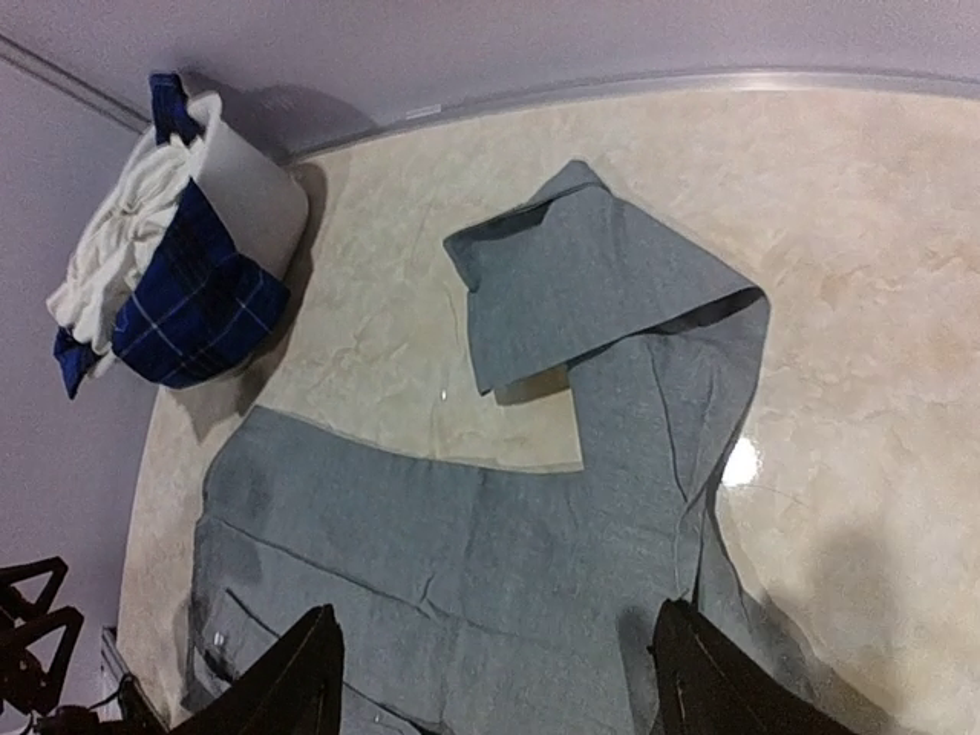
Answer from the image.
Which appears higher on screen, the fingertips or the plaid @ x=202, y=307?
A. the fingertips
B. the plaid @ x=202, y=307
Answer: B.
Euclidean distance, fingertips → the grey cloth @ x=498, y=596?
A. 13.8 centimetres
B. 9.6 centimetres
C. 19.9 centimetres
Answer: C.
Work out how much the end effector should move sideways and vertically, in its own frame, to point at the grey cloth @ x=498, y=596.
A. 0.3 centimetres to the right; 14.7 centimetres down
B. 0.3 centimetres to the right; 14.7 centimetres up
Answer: A.
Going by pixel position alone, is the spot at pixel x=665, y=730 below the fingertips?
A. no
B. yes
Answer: B.
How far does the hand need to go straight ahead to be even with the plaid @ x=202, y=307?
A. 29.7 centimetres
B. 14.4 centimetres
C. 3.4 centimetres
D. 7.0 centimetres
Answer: A.
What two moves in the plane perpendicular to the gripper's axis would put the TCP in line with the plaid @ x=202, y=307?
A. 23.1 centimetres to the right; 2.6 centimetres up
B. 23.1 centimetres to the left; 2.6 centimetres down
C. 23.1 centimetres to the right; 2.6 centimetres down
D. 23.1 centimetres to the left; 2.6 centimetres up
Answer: B.
